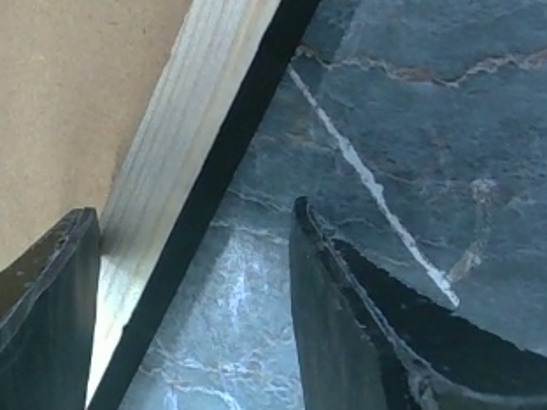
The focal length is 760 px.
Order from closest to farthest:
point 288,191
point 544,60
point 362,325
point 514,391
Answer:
point 514,391
point 362,325
point 544,60
point 288,191

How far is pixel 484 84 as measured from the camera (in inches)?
5.28

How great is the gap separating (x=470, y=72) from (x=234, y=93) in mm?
42

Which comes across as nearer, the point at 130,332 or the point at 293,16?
the point at 293,16

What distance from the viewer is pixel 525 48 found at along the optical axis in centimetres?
13.0

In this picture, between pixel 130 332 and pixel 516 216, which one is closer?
pixel 516 216

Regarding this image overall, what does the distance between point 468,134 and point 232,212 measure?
5.2cm

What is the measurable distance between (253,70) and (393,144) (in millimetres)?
31

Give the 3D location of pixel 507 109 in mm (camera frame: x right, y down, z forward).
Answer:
(40, -17, 134)

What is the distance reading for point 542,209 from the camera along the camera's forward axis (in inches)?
5.36

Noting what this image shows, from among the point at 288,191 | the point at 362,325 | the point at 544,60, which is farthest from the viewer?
the point at 288,191

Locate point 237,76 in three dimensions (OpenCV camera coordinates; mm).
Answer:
(-6, -22, 130)

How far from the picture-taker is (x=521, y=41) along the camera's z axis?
0.130 metres

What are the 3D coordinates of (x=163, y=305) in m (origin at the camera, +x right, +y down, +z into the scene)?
(-0.025, 0.022, 0.172)

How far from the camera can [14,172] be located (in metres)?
0.171

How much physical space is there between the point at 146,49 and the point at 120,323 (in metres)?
0.058

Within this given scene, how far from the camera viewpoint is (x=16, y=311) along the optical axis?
9.0 centimetres

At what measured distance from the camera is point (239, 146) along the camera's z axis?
151mm

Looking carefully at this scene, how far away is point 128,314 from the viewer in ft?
0.527

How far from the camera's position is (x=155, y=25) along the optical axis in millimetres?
145

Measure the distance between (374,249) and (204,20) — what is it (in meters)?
0.056
